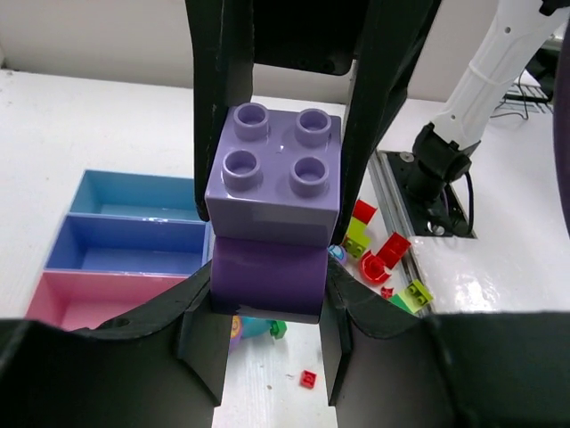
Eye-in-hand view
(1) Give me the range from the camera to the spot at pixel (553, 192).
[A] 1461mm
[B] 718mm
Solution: B
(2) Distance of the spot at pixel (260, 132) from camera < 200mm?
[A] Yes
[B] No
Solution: A
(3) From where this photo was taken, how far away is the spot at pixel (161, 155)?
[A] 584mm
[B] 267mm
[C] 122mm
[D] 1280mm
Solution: A
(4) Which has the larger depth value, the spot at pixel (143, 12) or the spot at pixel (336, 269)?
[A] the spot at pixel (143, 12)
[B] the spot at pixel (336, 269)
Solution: A
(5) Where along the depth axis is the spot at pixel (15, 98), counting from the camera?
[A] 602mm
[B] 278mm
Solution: A
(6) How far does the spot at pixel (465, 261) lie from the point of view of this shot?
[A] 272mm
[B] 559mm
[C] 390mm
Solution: B
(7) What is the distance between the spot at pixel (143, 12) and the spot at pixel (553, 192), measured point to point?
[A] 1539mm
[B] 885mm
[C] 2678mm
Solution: B
